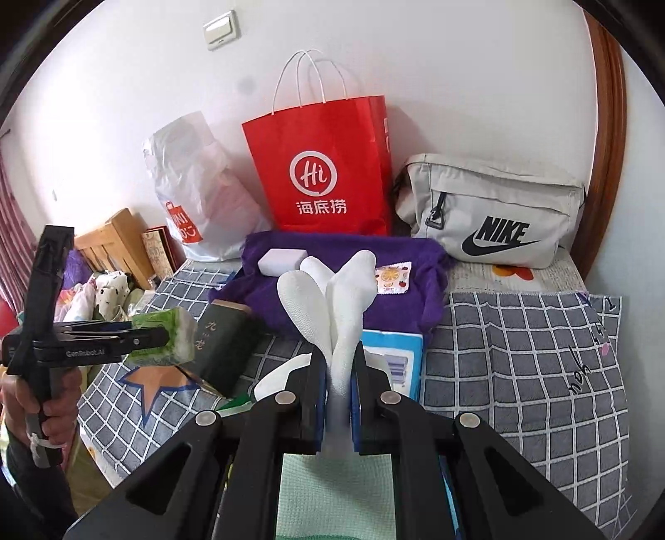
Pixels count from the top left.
Find the distance between the white glove seen at (345, 299) and point (195, 224).
17.2 inches
Find the distance between point (150, 286) and point (354, 421).
44.0 inches
Find the distance between point (443, 207) and point (258, 199).
16.8 inches
